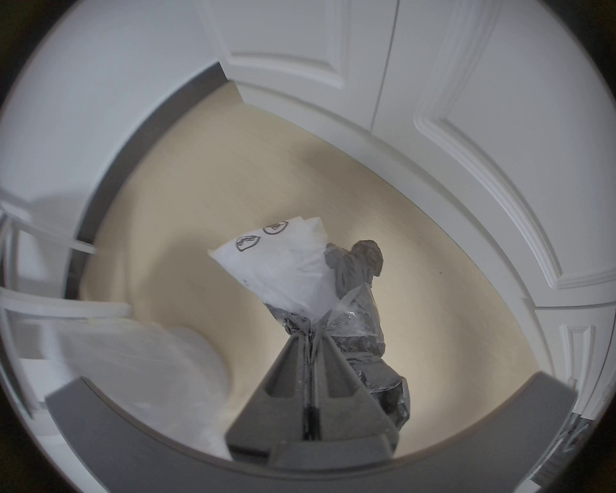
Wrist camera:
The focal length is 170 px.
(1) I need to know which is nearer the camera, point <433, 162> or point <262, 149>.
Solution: point <433, 162>
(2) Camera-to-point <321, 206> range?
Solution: around 27.1 centimeters
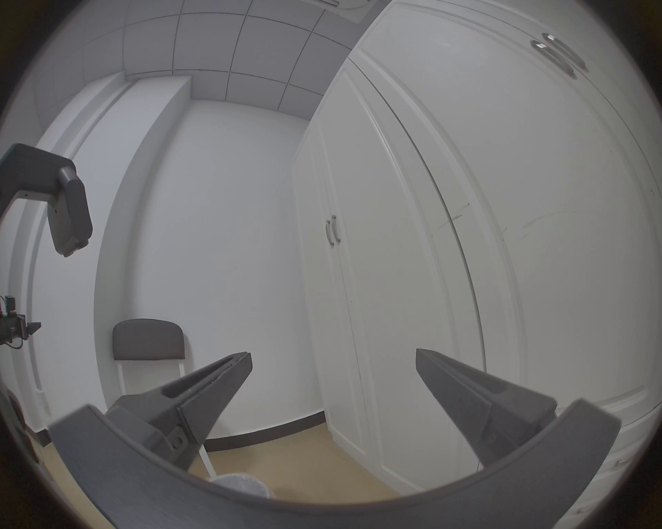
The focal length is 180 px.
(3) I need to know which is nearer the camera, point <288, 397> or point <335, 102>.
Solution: point <335, 102>
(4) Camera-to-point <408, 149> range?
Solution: around 34.9 centimeters
